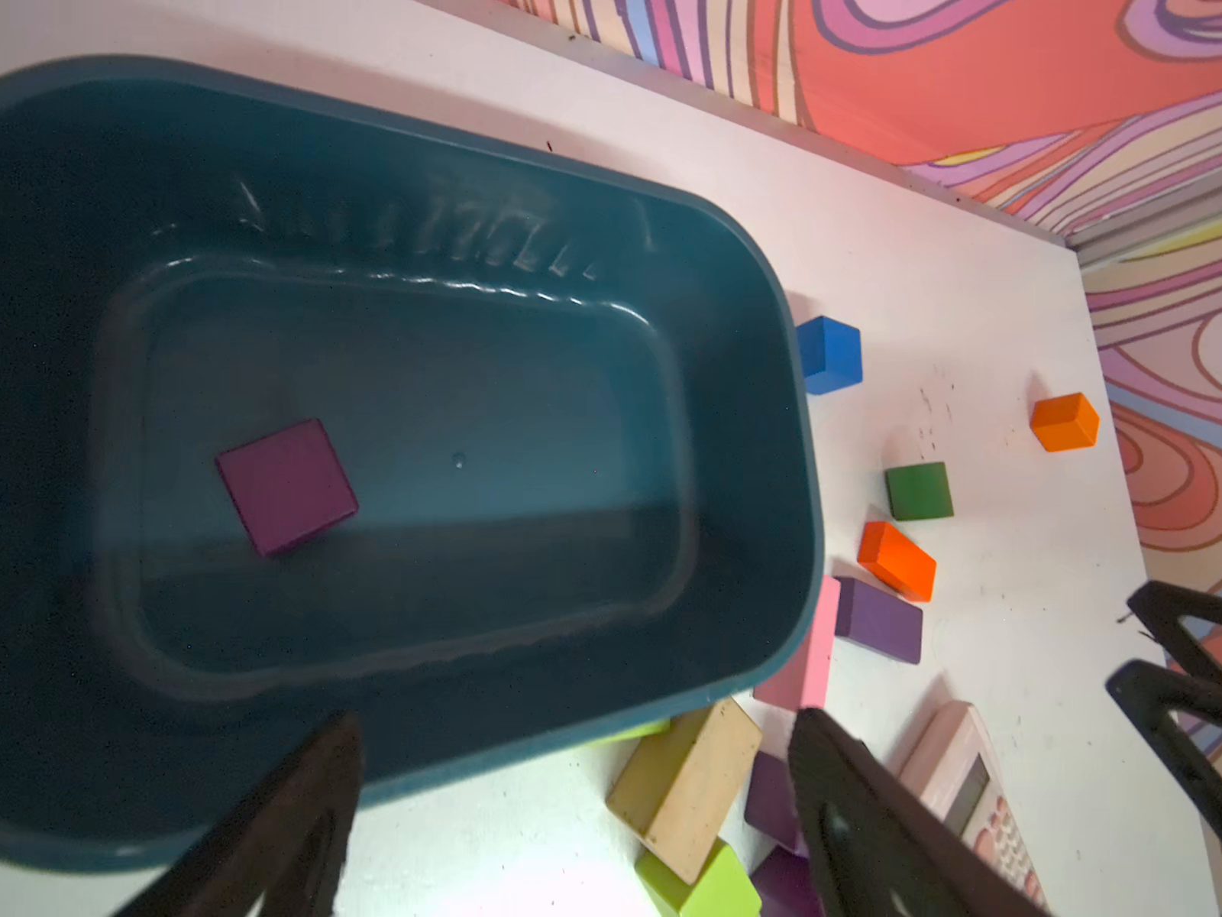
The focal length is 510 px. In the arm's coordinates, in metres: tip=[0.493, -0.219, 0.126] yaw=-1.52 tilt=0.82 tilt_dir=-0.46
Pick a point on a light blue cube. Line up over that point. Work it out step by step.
Light blue cube: at (829, 341)
Spot straight below the gripper: (445, 665)
Gap right in the picture ≈ 0.187 m
Gap up in the picture ≈ 0.140 m
Picture right, in the arm's axes = (cos(yaw), sin(yaw)) = (cos(-1.52), sin(-1.52)) = (0.051, -0.999)
Picture up, in the arm's axes = (-sin(yaw), cos(yaw)) = (0.999, 0.051)
Move = gap right × picture right + gap up × picture up = 0.187 × (0.051, -0.999) + 0.140 × (0.999, 0.051) = (0.149, -0.180) m
Goal = tip + move = (0.493, -0.219) + (0.149, -0.180) = (0.642, -0.399) m
Length of the move = √(0.149² + (-0.180)²) = 0.234 m
Already lined up (within 0.02 m)? 0.234 ≥ 0.02, so no
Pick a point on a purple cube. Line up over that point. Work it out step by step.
Purple cube: at (284, 475)
Spot straight below the gripper: (445, 665)
Gap right in the picture ≈ -0.054 m
Gap up in the picture ≈ 0.055 m
Picture right, in the arm's axes = (cos(yaw), sin(yaw)) = (cos(-1.52), sin(-1.52)) = (0.051, -0.999)
Picture up, in the arm's axes = (-sin(yaw), cos(yaw)) = (0.999, 0.051)
Move = gap right × picture right + gap up × picture up = -0.054 × (0.051, -0.999) + 0.055 × (0.999, 0.051) = (0.052, 0.057) m
Goal = tip + move = (0.493, -0.219) + (0.052, 0.057) = (0.545, -0.162) m
Length of the move = √(0.052² + 0.057²) = 0.077 m
Already lined up (within 0.02 m)? 0.077 ≥ 0.02, so no
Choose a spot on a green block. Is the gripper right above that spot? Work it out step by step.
Green block: at (920, 498)
Spot straight below the gripper: (445, 665)
Gap right in the picture ≈ 0.269 m
Gap up in the picture ≈ 0.068 m
Picture right, in the arm's axes = (cos(yaw), sin(yaw)) = (cos(-1.52), sin(-1.52)) = (0.051, -0.999)
Picture up, in the arm's axes = (-sin(yaw), cos(yaw)) = (0.999, 0.051)
Move = gap right × picture right + gap up × picture up = 0.269 × (0.051, -0.999) + 0.068 × (0.999, 0.051) = (0.082, -0.265) m
Goal = tip + move = (0.493, -0.219) + (0.082, -0.265) = (0.575, -0.484) m
Length of the move = √(0.082² + (-0.265)²) = 0.277 m
Lined up (within 0.02 m)? 0.277 ≥ 0.02, so no
